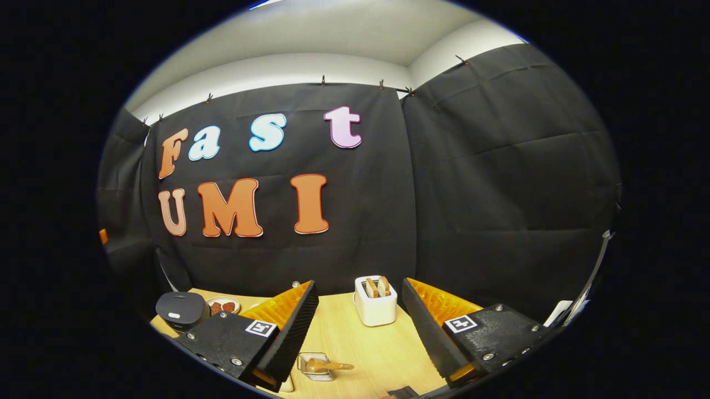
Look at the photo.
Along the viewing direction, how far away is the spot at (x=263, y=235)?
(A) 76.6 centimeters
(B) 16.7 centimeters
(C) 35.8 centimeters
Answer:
A
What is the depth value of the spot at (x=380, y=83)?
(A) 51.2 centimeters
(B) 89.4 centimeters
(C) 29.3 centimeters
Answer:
B
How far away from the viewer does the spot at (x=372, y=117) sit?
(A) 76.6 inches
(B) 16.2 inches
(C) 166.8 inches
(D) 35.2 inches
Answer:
D
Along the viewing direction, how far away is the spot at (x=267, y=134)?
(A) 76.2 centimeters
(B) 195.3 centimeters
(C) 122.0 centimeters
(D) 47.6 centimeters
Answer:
A
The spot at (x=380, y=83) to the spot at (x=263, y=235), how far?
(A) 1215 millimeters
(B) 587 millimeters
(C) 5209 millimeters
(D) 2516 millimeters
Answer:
A
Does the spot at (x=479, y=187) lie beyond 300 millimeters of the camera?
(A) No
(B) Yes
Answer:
B
